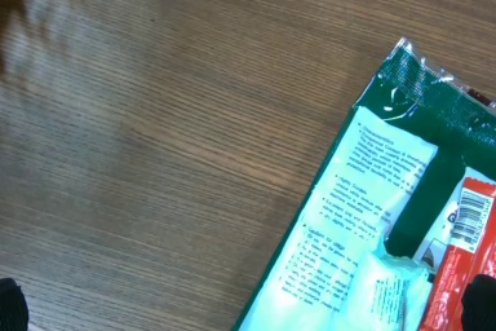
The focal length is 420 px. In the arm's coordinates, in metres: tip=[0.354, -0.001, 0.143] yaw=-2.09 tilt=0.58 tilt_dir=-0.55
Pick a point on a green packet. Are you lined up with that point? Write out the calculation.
Green packet: at (429, 135)
Going straight down, the gripper lands at: (239, 243)
Error right in the image ≈ 0.110 m
Error up in the image ≈ 0.065 m
Image right, in the arm's axes = (cos(yaw), sin(yaw)) = (cos(-2.09), sin(-2.09)) = (-0.496, -0.868)
Image up, in the arm's axes = (-sin(yaw), cos(yaw)) = (0.868, -0.496)
Move = error right · image right + error up · image up = 0.110 · (-0.496, -0.868) + 0.065 · (0.868, -0.496) = (0.002, -0.128) m
Goal = tip + move = (0.354, -0.001) + (0.002, -0.128) = (0.356, -0.129) m
Distance to move = √(0.002² + (-0.128)²) = 0.128 m
Lined up (within 0.02 m)? 0.128 ≥ 0.02, so no
